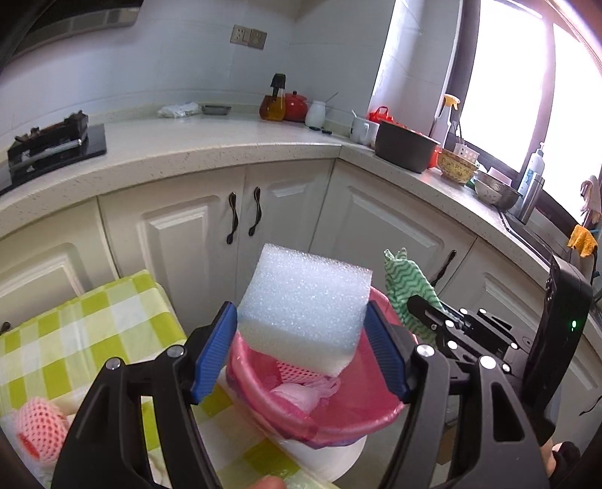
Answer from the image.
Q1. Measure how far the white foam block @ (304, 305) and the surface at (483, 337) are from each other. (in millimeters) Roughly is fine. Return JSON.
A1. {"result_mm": 166}

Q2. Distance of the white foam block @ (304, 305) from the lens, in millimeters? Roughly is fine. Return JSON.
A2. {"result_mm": 114}

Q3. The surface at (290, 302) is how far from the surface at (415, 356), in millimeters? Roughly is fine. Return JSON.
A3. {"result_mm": 66}

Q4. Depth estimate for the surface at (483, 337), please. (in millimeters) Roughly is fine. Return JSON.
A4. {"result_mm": 142}

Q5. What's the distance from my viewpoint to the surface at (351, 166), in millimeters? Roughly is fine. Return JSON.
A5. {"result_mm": 611}

